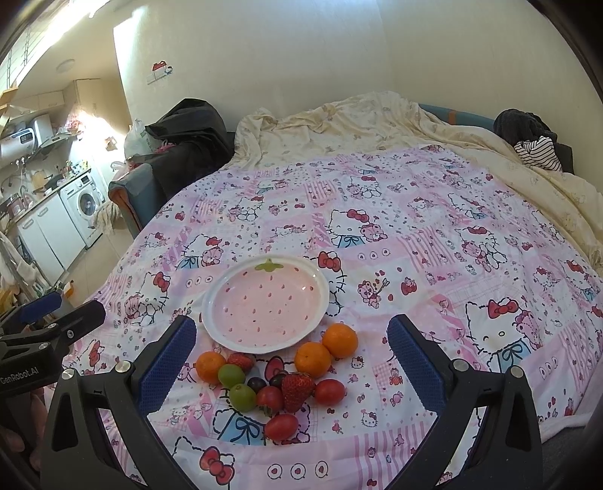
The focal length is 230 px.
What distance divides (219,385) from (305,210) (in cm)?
43.2

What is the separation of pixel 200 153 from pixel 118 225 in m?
0.569

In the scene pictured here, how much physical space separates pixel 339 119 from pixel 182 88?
3.679 ft

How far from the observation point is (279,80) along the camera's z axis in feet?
4.159

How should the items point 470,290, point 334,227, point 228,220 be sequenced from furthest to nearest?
1. point 228,220
2. point 334,227
3. point 470,290

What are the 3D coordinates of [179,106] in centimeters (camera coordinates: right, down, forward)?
(-73.2, -93.8, 116.8)

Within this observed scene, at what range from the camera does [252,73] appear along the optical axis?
122.4cm

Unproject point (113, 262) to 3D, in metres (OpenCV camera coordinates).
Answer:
(-1.580, 0.104, 1.608)

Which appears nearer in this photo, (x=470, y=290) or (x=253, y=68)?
(x=470, y=290)

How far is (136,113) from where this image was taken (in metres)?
1.256

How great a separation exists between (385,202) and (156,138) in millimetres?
1215

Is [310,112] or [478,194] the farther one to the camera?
[310,112]

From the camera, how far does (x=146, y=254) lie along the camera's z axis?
466 mm

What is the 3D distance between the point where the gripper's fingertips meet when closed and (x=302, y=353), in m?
0.147

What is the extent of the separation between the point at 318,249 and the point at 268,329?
0.168 m

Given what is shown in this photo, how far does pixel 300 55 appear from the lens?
117.2 centimetres

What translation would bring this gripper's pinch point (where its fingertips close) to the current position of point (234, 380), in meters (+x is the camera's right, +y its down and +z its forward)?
(-0.067, 0.110, 0.100)

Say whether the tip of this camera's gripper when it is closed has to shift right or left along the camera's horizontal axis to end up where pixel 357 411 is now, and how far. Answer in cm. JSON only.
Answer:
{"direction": "right", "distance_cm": 6.7}

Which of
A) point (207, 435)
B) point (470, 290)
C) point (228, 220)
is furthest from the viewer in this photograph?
point (228, 220)

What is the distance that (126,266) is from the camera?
44.0 cm

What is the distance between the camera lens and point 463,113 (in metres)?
0.761

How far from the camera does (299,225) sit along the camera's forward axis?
1.692 feet

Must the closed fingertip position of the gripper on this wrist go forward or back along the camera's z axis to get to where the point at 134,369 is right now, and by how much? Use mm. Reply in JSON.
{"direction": "back", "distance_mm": 65}

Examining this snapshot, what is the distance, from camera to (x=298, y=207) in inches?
22.76

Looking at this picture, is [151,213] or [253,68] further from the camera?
[253,68]

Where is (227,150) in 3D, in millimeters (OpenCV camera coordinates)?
(-366, -567, 1202)

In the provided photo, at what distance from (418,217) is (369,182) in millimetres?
214
